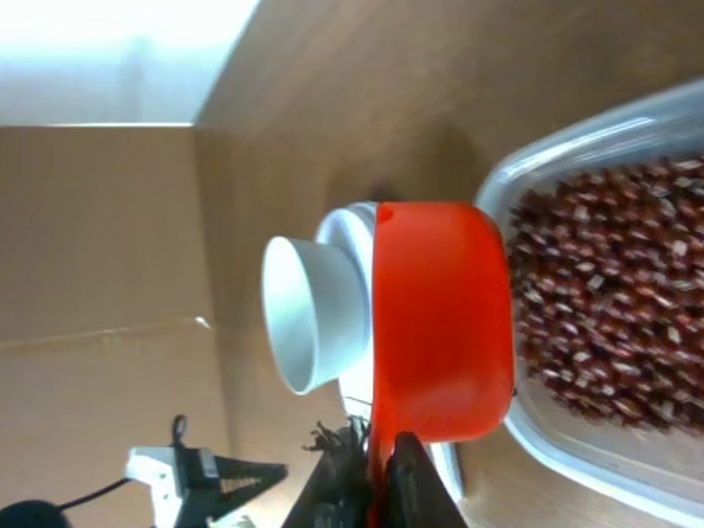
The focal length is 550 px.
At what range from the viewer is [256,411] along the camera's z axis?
0.927m

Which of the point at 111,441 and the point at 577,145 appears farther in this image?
the point at 111,441

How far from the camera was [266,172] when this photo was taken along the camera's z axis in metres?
0.727

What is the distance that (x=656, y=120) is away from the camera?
147 mm

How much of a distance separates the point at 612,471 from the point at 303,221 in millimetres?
482

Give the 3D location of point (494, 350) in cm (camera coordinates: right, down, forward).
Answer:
(3.1, 1.8, 11.4)

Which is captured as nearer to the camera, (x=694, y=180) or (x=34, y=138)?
(x=694, y=180)

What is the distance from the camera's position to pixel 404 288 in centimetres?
11.4

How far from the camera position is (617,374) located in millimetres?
187

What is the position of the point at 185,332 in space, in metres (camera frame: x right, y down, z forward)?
(-0.345, 0.142, 1.165)

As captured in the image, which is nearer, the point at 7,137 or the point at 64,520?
the point at 64,520

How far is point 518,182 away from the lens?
200 mm

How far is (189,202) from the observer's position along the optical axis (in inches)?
46.45

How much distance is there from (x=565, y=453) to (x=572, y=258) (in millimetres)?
69

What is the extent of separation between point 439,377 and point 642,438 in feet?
0.368

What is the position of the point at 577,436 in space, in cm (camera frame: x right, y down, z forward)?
(8.2, 6.2, 19.3)

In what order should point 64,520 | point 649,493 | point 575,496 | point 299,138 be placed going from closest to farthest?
point 649,493, point 575,496, point 64,520, point 299,138

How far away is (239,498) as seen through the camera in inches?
19.10

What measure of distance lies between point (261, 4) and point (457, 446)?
0.576 m

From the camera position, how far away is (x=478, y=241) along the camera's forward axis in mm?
123

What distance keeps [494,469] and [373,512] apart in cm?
29.8

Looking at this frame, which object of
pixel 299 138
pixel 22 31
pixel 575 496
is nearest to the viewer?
pixel 575 496

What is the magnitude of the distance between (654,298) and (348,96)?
361 millimetres
